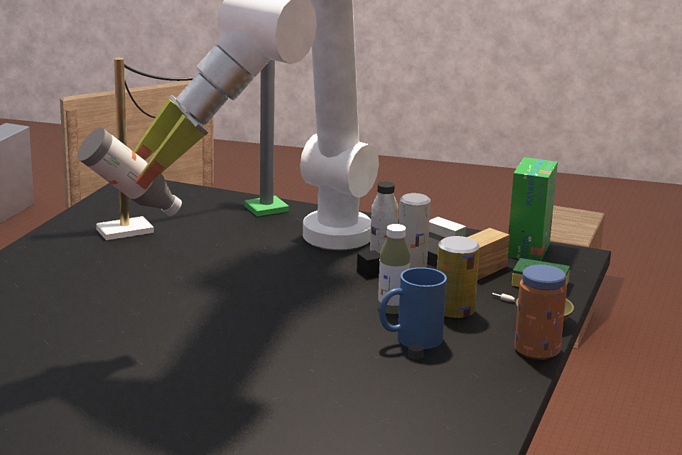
| further back: the box seen at [531, 208] or the jar seen at [540, 312] | The box |
| the block seen at [446, 227] depth beyond point [401, 233] | 0.34 m |
| camera range gap point [575, 348] over point [347, 195] | 1.56 m |
